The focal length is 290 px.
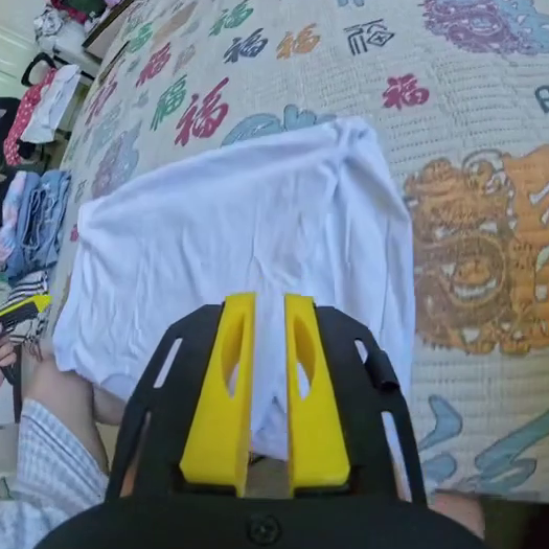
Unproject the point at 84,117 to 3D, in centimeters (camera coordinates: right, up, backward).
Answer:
(-53.8, 46.2, -67.5)

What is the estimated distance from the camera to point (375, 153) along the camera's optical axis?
204mm

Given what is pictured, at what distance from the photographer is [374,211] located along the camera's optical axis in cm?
19.9

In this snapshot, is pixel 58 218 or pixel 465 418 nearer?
pixel 465 418

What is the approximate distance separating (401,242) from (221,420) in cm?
16.4

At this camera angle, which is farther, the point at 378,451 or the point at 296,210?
the point at 296,210

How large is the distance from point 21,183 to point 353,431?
0.724m

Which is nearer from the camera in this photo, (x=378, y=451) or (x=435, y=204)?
(x=378, y=451)

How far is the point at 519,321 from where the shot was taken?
137 millimetres

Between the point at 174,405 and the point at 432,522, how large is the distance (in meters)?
0.067

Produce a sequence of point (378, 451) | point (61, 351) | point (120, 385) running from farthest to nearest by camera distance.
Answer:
point (61, 351), point (120, 385), point (378, 451)

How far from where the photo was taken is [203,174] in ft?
0.937

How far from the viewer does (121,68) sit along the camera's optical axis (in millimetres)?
594

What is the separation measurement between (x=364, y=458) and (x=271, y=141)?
0.815 feet

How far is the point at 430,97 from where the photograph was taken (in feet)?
0.626

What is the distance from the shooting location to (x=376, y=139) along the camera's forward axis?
0.208 metres

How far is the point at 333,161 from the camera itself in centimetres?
21.6

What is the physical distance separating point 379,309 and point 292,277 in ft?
0.226

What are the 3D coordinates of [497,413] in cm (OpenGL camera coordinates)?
(13.3, -7.9, -13.1)

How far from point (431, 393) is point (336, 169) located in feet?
0.556

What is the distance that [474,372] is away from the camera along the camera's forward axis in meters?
0.145

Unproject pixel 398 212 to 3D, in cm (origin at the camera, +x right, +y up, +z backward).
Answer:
(8.4, 4.3, -18.8)

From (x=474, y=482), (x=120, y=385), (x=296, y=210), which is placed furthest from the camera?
(x=120, y=385)
